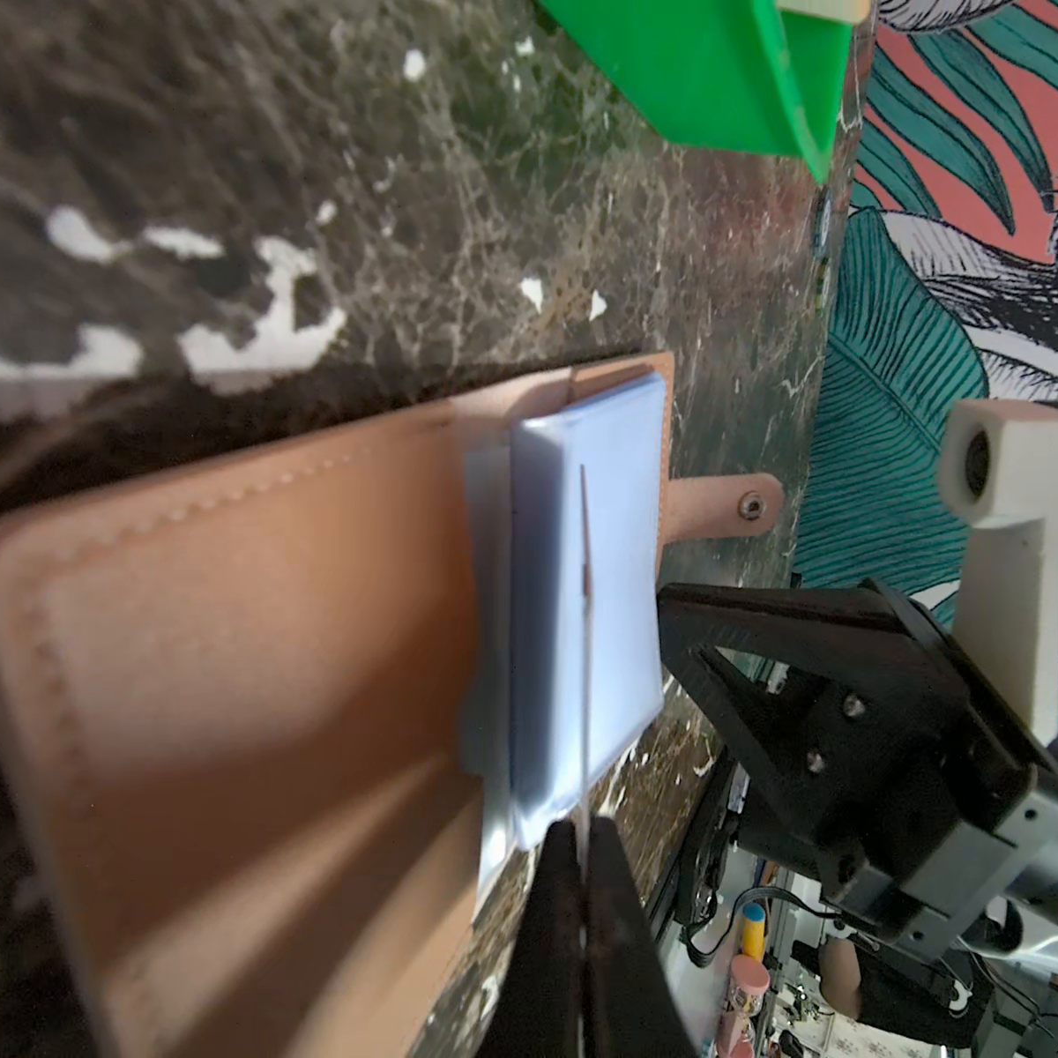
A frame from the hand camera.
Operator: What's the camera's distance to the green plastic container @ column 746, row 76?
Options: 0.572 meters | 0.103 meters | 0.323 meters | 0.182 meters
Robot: 0.103 meters
